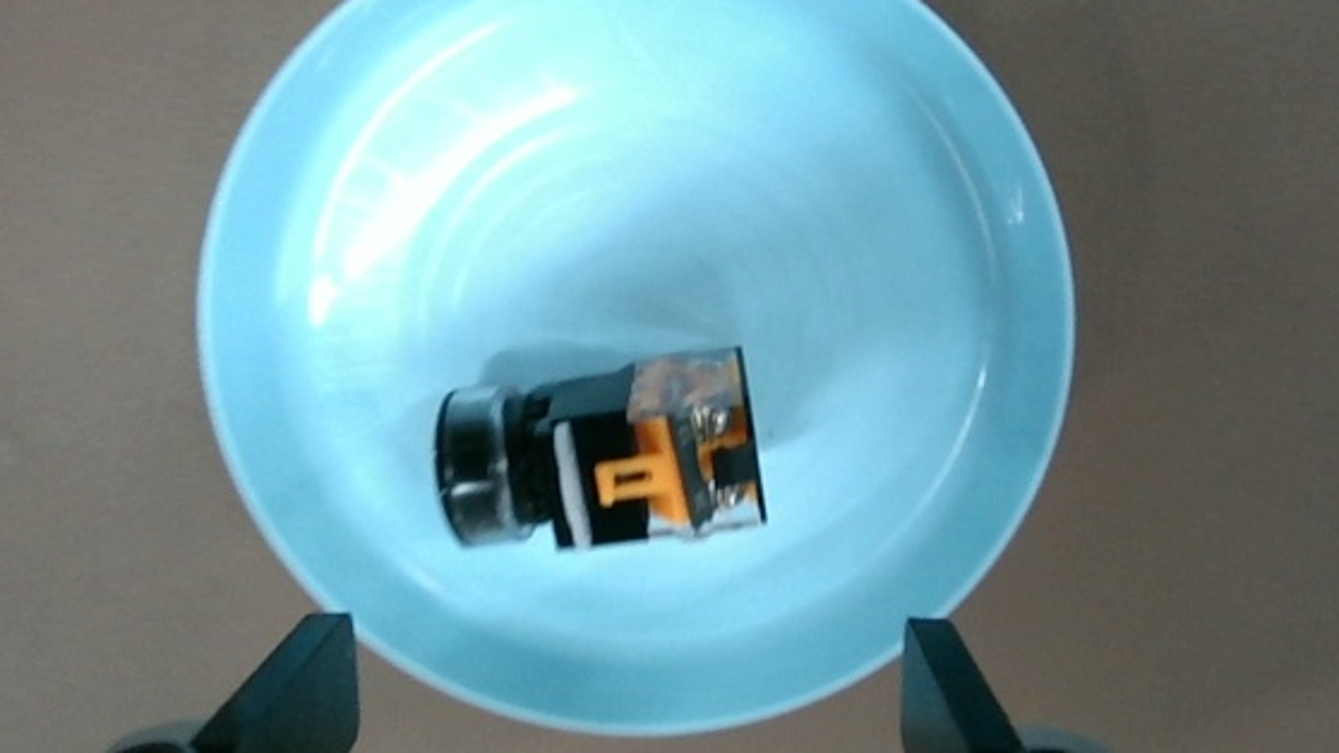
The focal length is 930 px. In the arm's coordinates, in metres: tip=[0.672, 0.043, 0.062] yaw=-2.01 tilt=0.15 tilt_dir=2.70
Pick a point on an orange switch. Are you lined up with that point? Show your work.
Orange switch: at (603, 473)
Spot straight below the gripper: (644, 508)
Offset right in the picture ≈ -0.006 m
Offset up in the picture ≈ 0.026 m
Picture right, in the arm's axes = (cos(yaw), sin(yaw)) = (cos(-2.01), sin(-2.01)) = (-0.425, -0.905)
Picture up, in the arm's axes = (-sin(yaw), cos(yaw)) = (0.905, -0.425)
Move = offset right × picture right + offset up × picture up = -0.006 × (-0.425, -0.905) + 0.026 × (0.905, -0.425) = (0.026, -0.006) m
Goal = tip + move = (0.672, 0.043) + (0.026, -0.006) = (0.698, 0.037) m
Length of the move = √(0.026² + (-0.006)²) = 0.027 m
Lined up (within 0.02 m)? 0.027 ≥ 0.02, so no
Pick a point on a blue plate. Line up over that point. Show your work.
Blue plate: at (920, 140)
Spot straight below the gripper: (644, 508)
Offset right in the picture ≈ 0.062 m
Offset up in the picture ≈ 0.088 m
Picture right, in the arm's axes = (cos(yaw), sin(yaw)) = (cos(-2.01), sin(-2.01)) = (-0.425, -0.905)
Picture up, in the arm's axes = (-sin(yaw), cos(yaw)) = (0.905, -0.425)
Move = offset right × picture right + offset up × picture up = 0.062 × (-0.425, -0.905) + 0.088 × (0.905, -0.425) = (0.053, -0.094) m
Goal = tip + move = (0.672, 0.043) + (0.053, -0.094) = (0.725, -0.051) m
Length of the move = √(0.053² + (-0.094)²) = 0.108 m
Lined up already (within 0.02 m)? 0.108 ≥ 0.02, so no
